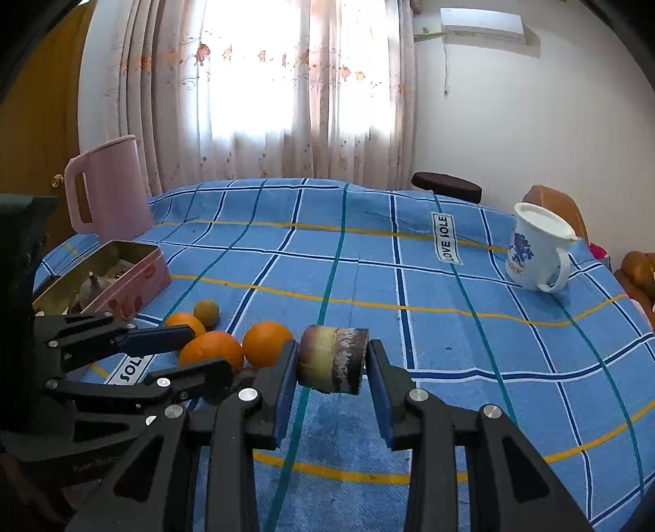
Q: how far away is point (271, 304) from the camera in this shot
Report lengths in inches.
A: 9.3 in
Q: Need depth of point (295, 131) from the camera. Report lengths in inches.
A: 48.6 in
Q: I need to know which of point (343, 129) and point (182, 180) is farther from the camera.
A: point (343, 129)
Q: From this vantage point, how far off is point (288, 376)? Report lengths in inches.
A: 3.6 in
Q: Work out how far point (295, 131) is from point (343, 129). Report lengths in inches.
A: 16.2 in
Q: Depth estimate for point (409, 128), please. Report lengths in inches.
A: 75.5 in
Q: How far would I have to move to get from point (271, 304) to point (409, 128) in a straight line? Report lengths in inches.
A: 92.4 in
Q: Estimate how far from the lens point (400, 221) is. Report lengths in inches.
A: 14.1 in
